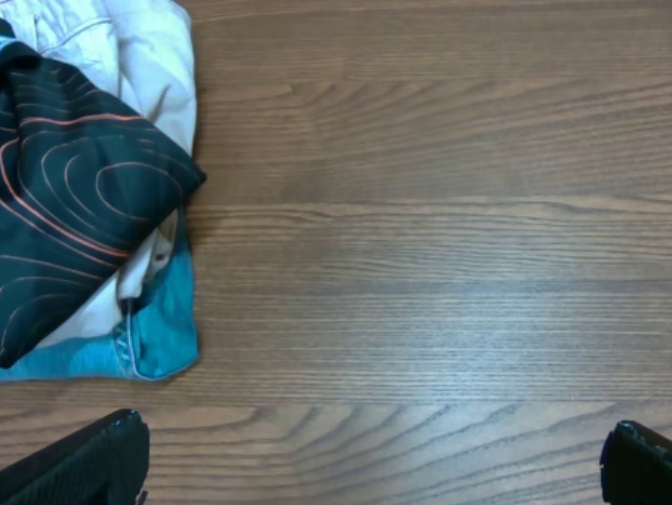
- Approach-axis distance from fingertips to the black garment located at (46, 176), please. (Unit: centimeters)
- 18.5cm
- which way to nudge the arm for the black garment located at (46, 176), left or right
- left
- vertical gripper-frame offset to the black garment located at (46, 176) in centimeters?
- up: 0.2cm
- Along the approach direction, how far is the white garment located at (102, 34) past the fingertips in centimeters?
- 30.2cm
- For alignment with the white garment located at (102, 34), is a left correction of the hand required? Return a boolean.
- true
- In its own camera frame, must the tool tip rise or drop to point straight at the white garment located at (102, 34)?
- up
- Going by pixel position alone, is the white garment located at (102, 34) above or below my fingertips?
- above
